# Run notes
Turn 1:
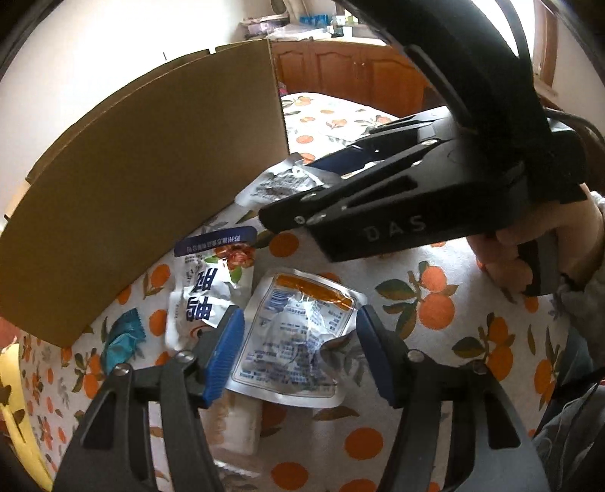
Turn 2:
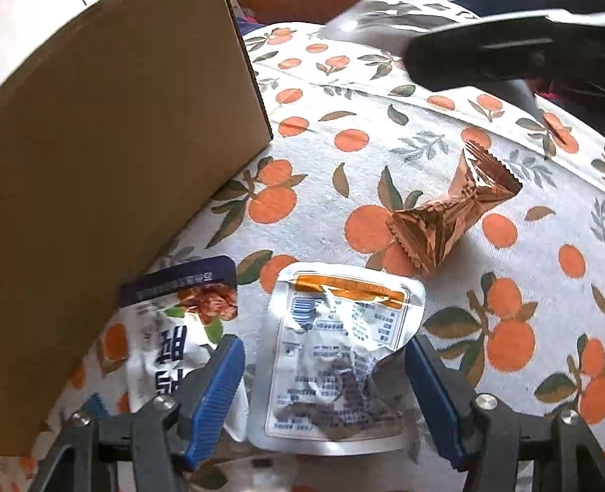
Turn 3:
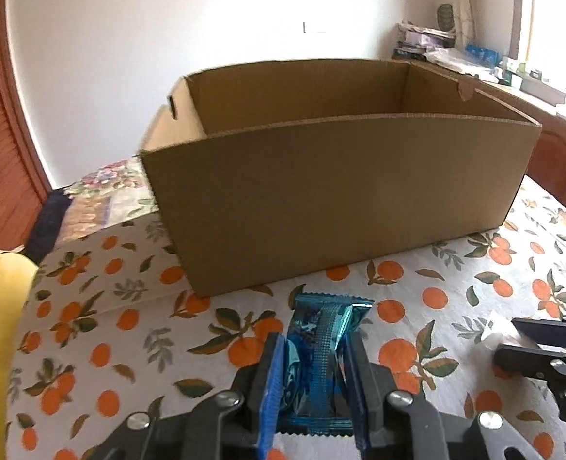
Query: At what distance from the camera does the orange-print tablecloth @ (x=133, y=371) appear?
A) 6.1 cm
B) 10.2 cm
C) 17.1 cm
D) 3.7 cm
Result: C
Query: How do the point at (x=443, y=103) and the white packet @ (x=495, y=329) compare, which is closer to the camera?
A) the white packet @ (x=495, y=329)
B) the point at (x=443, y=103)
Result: A
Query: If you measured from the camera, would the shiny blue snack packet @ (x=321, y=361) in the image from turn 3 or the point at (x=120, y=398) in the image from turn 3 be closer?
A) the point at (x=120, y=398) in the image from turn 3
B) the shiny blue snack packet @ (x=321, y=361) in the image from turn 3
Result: B
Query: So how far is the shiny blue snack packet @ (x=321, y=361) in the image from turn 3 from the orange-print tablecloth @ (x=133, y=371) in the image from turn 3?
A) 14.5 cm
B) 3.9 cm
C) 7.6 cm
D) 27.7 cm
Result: A
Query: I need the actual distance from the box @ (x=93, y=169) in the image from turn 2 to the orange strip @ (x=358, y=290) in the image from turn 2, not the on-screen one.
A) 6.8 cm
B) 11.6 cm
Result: B
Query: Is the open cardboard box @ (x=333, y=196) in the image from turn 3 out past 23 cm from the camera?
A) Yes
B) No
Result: B
